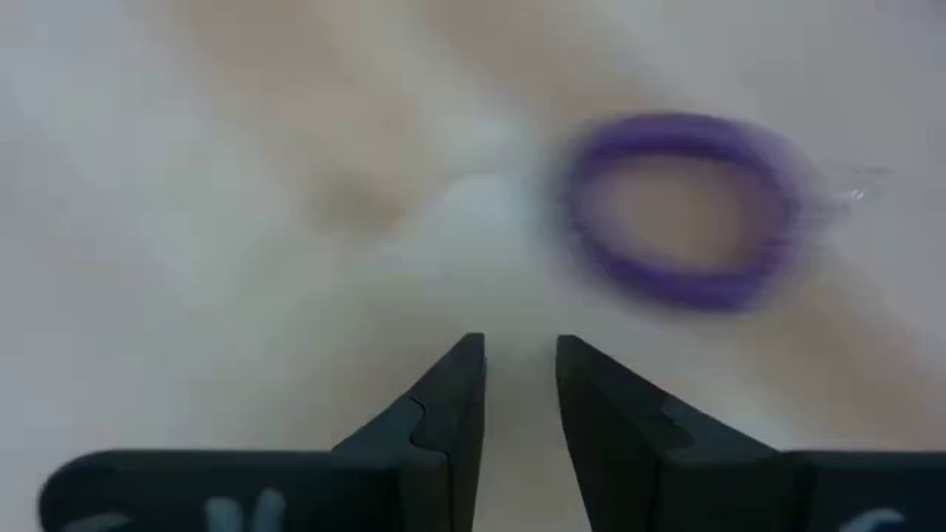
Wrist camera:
how should the end effector move to reach the purple keychain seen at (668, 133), relative to itself
Roughly is fine.
=> Right: 4 centimeters; up: 5 centimeters; forward: 2 centimeters
